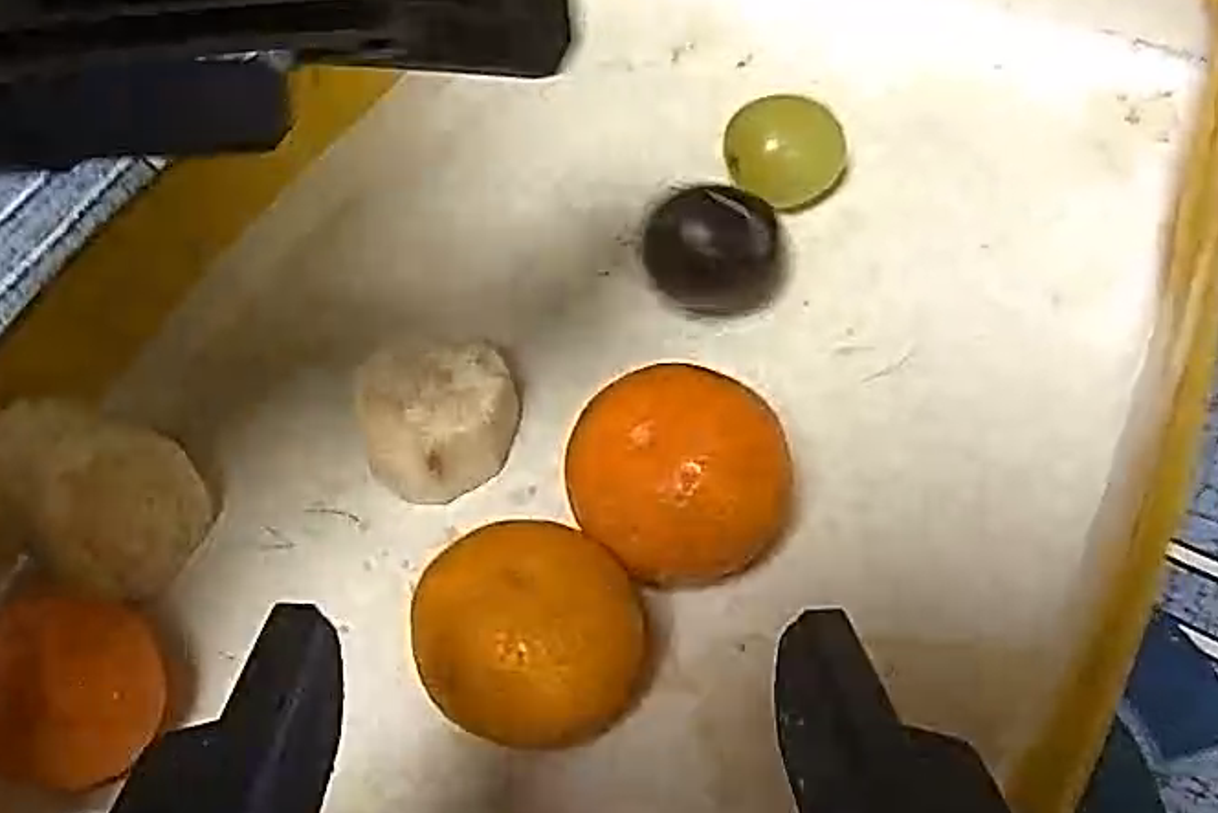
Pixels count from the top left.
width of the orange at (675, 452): 3.5 centimetres
